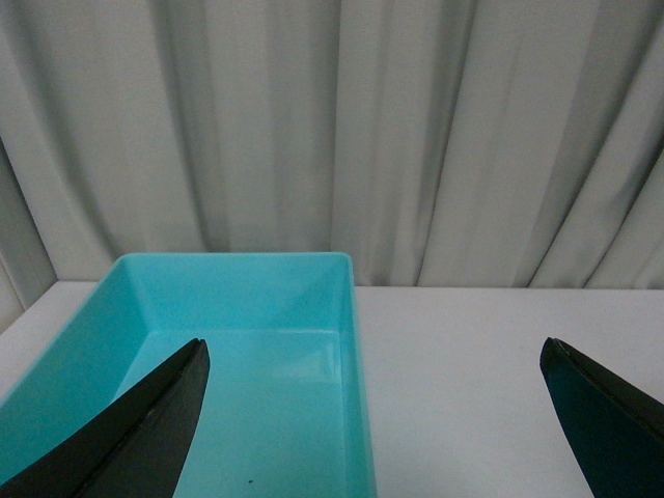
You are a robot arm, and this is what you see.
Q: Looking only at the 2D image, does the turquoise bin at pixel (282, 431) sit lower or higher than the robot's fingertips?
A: Lower.
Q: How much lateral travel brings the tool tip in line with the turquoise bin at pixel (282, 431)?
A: Left 5.2 cm.
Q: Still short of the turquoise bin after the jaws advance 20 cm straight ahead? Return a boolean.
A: False
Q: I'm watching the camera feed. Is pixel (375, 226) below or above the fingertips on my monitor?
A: Above.
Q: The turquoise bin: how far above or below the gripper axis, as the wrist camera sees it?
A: Down 24.8 cm.
